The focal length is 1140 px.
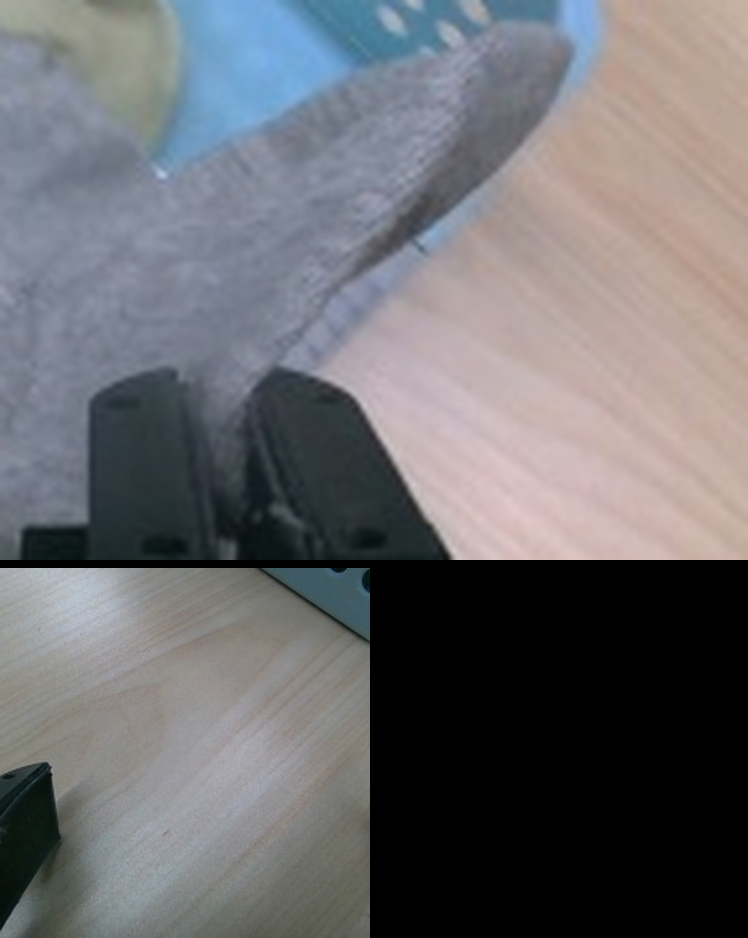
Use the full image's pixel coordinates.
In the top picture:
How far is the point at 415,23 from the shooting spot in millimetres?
306

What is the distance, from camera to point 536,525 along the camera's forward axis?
12.76 inches

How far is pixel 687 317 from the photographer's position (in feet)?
1.121

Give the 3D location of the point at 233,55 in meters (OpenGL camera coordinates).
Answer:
(-0.040, 0.063, -0.326)

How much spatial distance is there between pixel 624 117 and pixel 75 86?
15.3cm

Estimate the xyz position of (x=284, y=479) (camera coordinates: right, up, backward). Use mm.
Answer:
(-7, -16, -91)

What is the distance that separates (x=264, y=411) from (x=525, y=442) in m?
0.224

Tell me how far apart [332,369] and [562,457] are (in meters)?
0.068

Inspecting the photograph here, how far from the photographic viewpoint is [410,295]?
327 millimetres

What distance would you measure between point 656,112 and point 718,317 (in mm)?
59

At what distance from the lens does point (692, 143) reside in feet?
1.146

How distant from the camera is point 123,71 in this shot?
309mm

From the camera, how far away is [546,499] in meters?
0.326

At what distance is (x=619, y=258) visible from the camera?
1.116 ft
